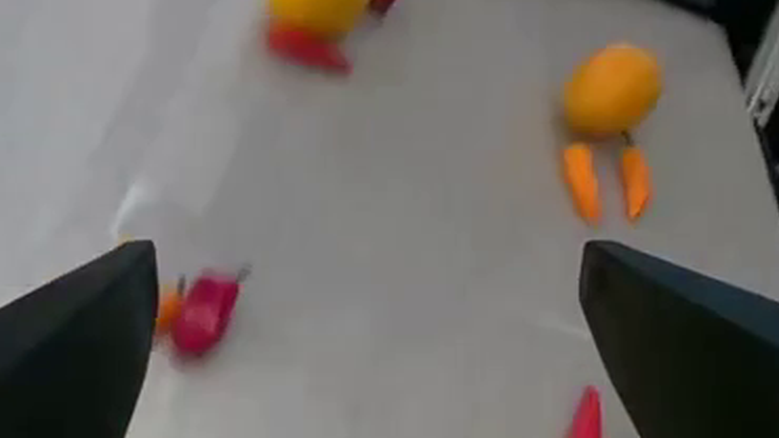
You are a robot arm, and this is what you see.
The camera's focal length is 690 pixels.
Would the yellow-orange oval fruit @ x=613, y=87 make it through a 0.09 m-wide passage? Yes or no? Yes.
